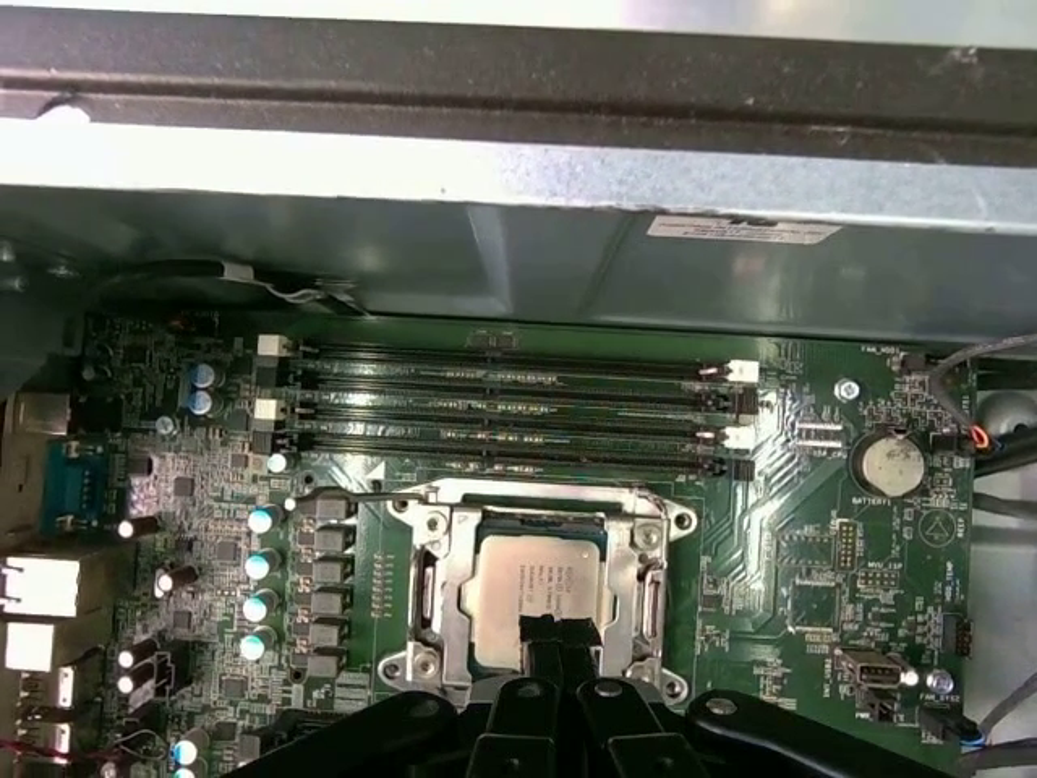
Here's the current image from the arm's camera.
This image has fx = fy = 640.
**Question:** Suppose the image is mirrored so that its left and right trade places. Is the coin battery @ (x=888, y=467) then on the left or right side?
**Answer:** Left

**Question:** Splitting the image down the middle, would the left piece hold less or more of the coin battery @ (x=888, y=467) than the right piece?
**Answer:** Less

